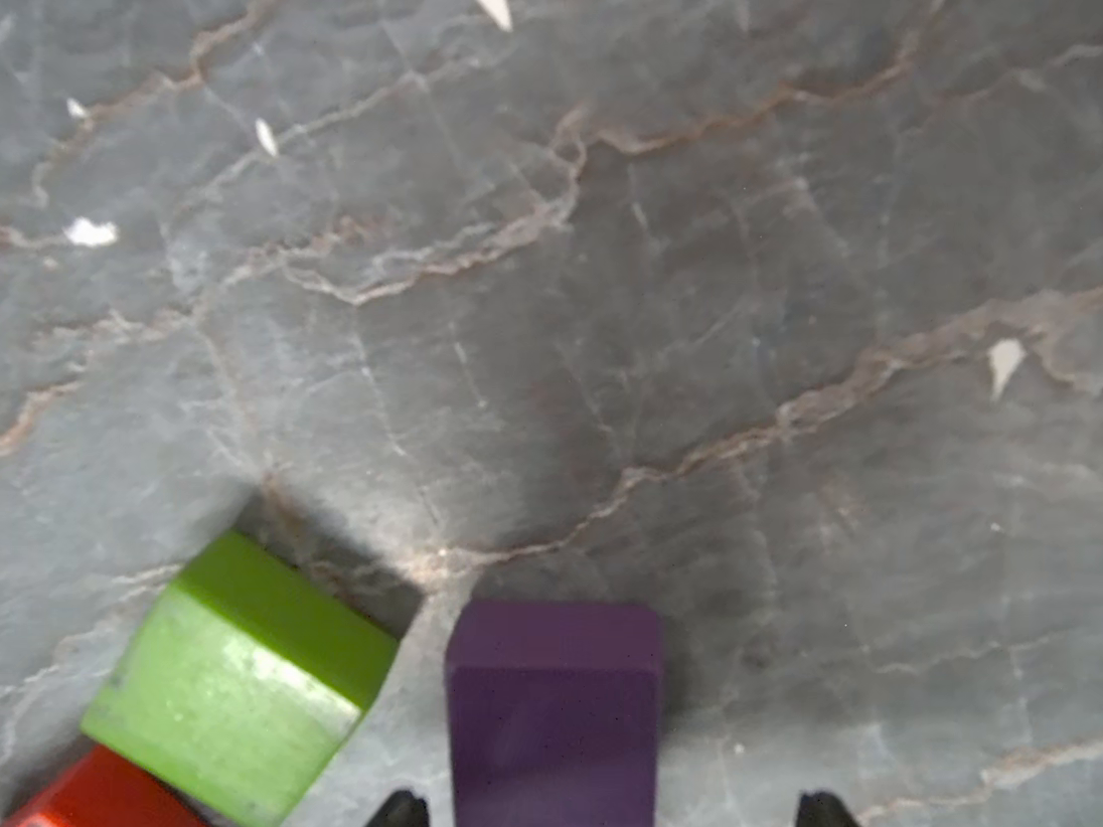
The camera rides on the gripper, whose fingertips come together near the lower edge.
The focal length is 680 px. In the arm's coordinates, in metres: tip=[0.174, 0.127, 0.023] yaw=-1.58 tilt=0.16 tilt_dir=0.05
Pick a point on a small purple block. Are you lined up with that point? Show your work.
Small purple block: at (552, 667)
Where the gripper would land: (626, 733)
Gap right in the image ≈ -0.009 m
Gap up in the image ≈ 0.025 m
Image right, in the arm's axes = (cos(yaw), sin(yaw)) = (cos(-1.58), sin(-1.58)) = (-0.009, -1.000)
Image up, in the arm's axes = (-sin(yaw), cos(yaw)) = (1.000, -0.009)
Move = gap right × image right + gap up × image up = -0.009 × (-0.009, -1.000) + 0.025 × (1.000, -0.009) = (0.025, 0.009) m
Goal = tip + move = (0.174, 0.127) + (0.025, 0.009) = (0.199, 0.136) m
Distance to move = √(0.025² + 0.009²) = 0.027 m
Lined up (within 0.02 m)? 0.027 ≥ 0.02, so no
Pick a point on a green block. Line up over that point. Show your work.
Green block: at (244, 683)
Where the gripper would land: (626, 733)
Gap right in the image ≈ -0.051 m
Gap up in the image ≈ 0.020 m
Image right, in the arm's axes = (cos(yaw), sin(yaw)) = (cos(-1.58), sin(-1.58)) = (-0.009, -1.000)
Image up, in the arm's axes = (-sin(yaw), cos(yaw)) = (1.000, -0.009)
Move = gap right × image right + gap up × image up = -0.051 × (-0.009, -1.000) + 0.020 × (1.000, -0.009) = (0.020, 0.051) m
Goal = tip + move = (0.174, 0.127) + (0.020, 0.051) = (0.194, 0.178) m
Distance to move = √(0.020² + 0.051²) = 0.055 m
Lined up before the move (within 0.02 m)? 0.055 ≥ 0.02, so no
